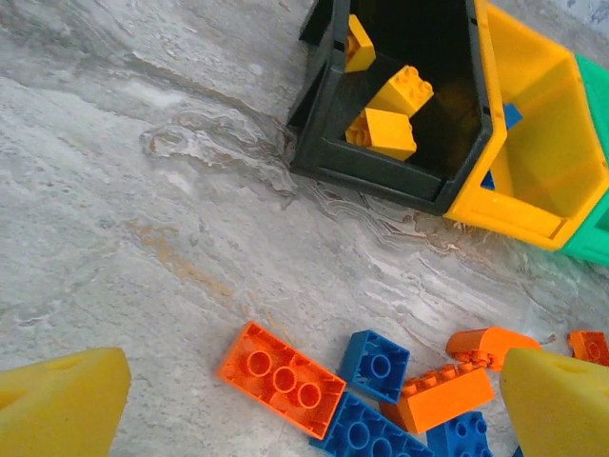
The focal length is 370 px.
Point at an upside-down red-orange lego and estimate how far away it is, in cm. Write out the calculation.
Pixel: (283, 378)
Endpoints: (268, 405), (301, 353)
Apparent size = √((301 − 268)² + (405 − 353)²) = 62 px
Actual size ≈ 3.1 cm
Depth = focal length × actual size / apparent size = 370 × 3.1 / 62 = 18.5 cm
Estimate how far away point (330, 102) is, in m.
0.215
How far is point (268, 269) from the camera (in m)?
0.234
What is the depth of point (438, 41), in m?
0.316
